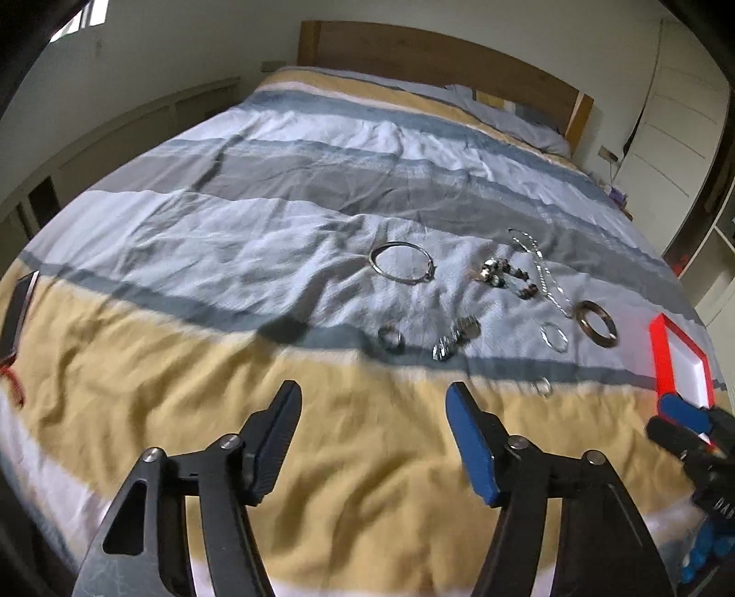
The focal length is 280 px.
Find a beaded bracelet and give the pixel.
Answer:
[508, 277]

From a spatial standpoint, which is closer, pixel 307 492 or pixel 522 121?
pixel 307 492

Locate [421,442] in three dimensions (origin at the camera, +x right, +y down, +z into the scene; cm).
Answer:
(3.2, 8.6, 17.2)

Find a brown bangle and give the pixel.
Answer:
(596,316)

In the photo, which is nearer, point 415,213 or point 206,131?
point 415,213

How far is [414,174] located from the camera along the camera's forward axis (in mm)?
452

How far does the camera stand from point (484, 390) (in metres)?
0.214

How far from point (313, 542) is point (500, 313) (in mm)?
258

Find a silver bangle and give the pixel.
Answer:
(402, 265)

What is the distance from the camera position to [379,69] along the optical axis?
1.173 m

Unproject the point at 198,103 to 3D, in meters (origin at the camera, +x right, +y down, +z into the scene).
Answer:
(-1.011, -1.209, 1.056)

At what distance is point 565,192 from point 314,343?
875mm

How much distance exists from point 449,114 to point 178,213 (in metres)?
1.206

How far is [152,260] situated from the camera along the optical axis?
9.12 inches

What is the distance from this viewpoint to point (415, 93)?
104.3 cm

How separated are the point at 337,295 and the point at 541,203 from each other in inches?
21.76

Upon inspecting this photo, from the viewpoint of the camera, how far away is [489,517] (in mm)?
138

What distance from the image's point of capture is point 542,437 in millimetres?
185

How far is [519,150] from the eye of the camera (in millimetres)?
902

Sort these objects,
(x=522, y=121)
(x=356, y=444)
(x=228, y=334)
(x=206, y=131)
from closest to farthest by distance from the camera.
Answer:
1. (x=356, y=444)
2. (x=228, y=334)
3. (x=206, y=131)
4. (x=522, y=121)

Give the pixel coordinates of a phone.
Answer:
[16, 316]

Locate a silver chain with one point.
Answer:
(542, 271)

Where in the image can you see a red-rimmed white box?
[661, 354]
